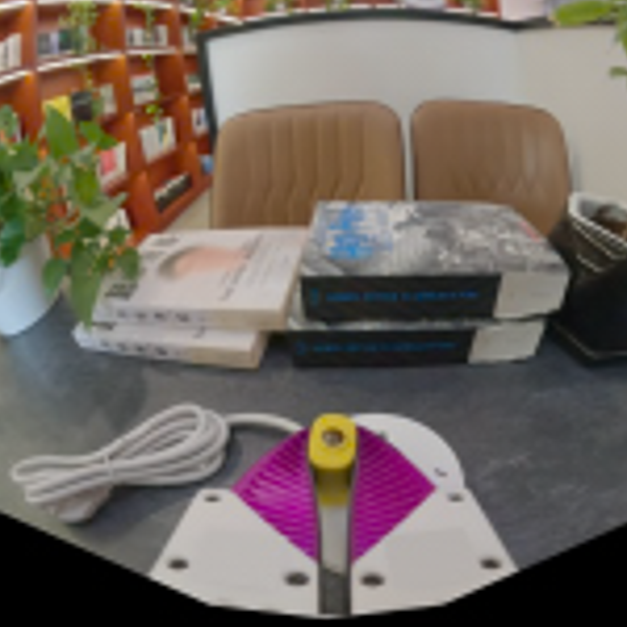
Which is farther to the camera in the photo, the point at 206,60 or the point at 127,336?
the point at 206,60

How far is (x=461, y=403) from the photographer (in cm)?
24.7

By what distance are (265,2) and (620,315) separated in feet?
16.061

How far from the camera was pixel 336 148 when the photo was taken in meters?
0.692

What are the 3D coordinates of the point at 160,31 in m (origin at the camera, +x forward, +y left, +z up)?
(2.104, 1.291, 2.265)

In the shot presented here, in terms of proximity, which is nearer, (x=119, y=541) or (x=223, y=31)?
(x=119, y=541)

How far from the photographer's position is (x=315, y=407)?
263mm

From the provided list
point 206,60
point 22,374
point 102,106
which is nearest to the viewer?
point 22,374

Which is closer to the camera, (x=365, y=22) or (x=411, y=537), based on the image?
(x=411, y=537)

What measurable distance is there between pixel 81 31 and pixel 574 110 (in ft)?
7.850

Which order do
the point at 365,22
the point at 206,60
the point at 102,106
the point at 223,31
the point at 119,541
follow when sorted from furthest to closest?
1. the point at 102,106
2. the point at 206,60
3. the point at 223,31
4. the point at 365,22
5. the point at 119,541

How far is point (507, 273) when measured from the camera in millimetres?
228

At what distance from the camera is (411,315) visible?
0.256 m

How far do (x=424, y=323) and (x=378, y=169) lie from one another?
522mm

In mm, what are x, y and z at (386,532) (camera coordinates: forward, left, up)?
(83, -19, -59)

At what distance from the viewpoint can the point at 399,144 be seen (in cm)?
66.0

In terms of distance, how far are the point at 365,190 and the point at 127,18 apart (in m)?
2.592

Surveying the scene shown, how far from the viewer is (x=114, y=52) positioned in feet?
5.201

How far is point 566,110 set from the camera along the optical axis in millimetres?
727

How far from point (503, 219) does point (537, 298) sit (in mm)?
94

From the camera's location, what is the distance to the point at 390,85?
105.3 centimetres

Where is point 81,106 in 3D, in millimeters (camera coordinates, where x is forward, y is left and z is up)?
(1549, 1387, 1174)

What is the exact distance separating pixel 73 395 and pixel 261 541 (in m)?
0.299
